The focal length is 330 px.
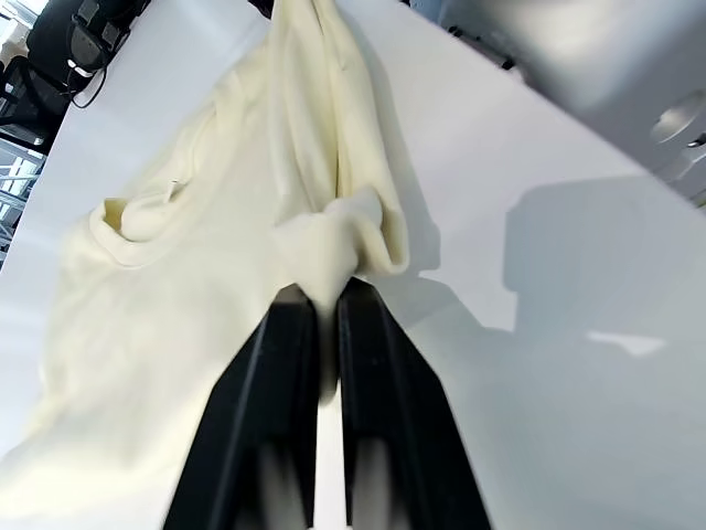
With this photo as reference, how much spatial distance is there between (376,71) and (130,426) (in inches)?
8.20

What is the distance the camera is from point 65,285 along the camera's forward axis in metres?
0.285

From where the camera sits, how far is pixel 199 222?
22.2 cm

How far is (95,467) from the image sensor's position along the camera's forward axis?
0.169 metres

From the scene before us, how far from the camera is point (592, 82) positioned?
12.9 centimetres

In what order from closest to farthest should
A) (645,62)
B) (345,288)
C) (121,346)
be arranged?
(345,288), (645,62), (121,346)

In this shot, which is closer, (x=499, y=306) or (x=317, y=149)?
(x=499, y=306)

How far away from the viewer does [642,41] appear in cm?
12.0

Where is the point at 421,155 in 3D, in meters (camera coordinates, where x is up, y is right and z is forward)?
(0.043, 0.024, 0.115)

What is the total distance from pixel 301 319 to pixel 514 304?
56 millimetres

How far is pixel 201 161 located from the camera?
0.241m

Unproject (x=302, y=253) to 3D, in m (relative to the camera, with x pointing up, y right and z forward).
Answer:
(0.007, -0.013, 0.086)

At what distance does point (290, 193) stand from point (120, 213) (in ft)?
0.739

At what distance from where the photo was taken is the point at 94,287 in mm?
255

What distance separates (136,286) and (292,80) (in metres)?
0.169

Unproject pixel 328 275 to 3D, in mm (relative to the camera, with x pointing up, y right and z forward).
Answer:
(1, -6, 82)

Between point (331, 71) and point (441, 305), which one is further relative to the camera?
point (331, 71)

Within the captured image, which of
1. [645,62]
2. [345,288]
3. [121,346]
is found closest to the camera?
[345,288]

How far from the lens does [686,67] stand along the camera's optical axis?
0.438 ft

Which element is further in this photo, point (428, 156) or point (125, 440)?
point (125, 440)

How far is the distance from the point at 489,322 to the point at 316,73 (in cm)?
13.0

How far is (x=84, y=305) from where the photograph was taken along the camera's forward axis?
254 millimetres

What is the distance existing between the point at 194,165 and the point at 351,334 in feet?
0.757
